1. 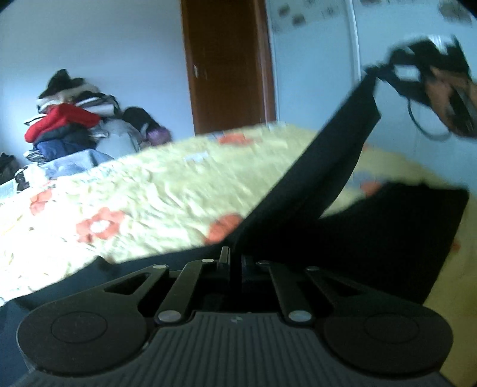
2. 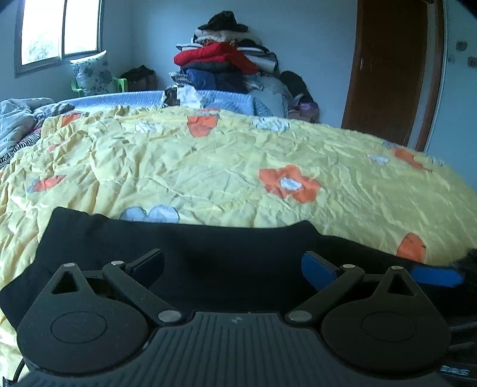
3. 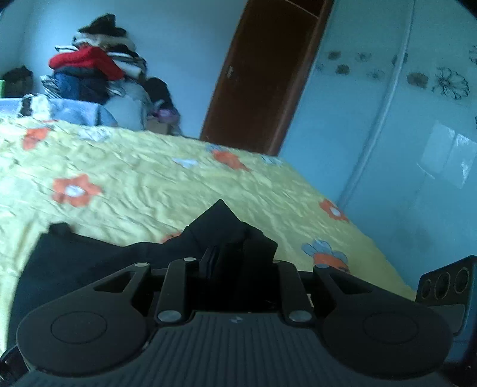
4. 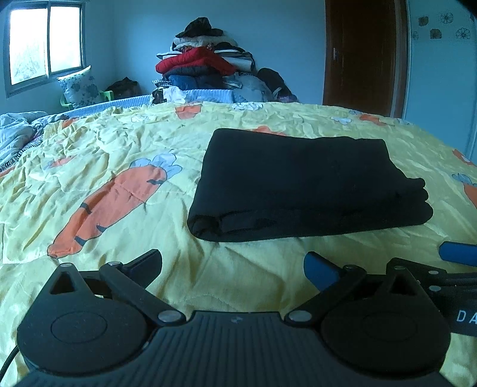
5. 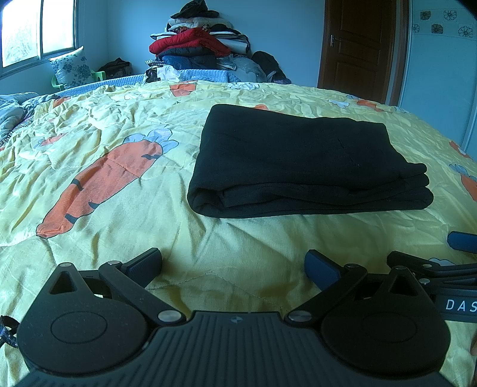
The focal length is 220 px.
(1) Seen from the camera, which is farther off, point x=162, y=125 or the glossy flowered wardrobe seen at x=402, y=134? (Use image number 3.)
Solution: Point x=162, y=125.
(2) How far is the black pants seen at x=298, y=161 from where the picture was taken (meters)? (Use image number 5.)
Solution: 0.21 metres.
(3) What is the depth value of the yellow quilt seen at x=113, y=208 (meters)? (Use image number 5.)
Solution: 0.18 metres.
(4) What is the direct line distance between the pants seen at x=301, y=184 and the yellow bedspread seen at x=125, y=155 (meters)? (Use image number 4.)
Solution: 0.30 metres.
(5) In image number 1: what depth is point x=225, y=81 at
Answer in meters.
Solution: 2.24 metres.
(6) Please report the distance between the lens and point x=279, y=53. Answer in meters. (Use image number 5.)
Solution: 2.00 metres.
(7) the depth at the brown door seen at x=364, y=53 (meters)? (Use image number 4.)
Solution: 1.74 metres.
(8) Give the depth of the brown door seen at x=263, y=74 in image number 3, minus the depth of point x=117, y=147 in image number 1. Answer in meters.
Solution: 0.60 metres.
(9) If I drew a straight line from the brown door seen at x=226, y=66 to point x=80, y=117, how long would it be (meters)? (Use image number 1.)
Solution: 1.62 metres.
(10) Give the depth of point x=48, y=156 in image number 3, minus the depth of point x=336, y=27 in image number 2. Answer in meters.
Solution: -1.26 metres.
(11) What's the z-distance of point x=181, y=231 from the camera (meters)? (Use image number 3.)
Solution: 0.32 metres.
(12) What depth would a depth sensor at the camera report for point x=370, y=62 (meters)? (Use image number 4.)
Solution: 1.77 metres.
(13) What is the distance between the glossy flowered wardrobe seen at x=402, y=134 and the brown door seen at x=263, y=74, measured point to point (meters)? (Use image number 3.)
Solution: 1.93 metres.
